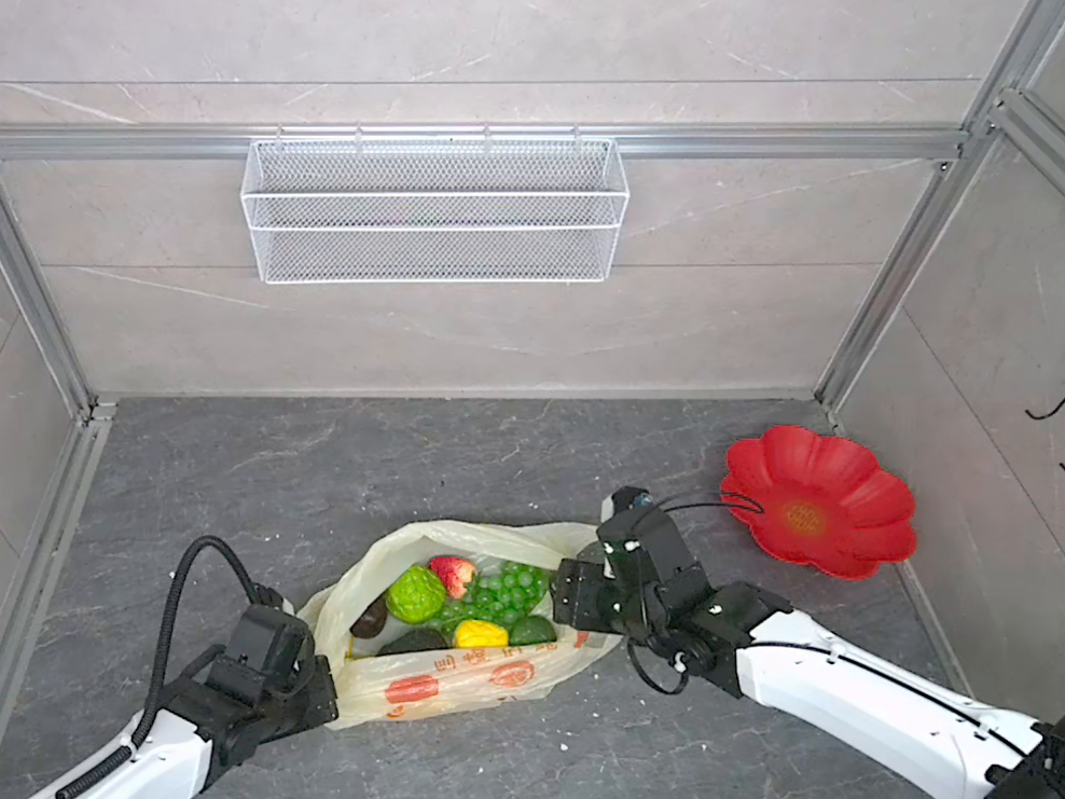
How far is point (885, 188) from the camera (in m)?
1.00
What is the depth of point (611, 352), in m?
1.21
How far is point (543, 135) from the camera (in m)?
0.92
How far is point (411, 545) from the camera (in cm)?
91.3
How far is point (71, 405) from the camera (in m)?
1.24
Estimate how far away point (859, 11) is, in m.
0.85
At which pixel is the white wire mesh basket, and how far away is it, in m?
(340, 221), 0.901 m
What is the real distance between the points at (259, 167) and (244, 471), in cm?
42.6
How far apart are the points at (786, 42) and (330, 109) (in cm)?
51.5
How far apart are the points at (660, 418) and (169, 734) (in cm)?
88.4
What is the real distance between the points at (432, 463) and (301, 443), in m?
0.20
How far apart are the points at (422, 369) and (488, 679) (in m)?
0.54
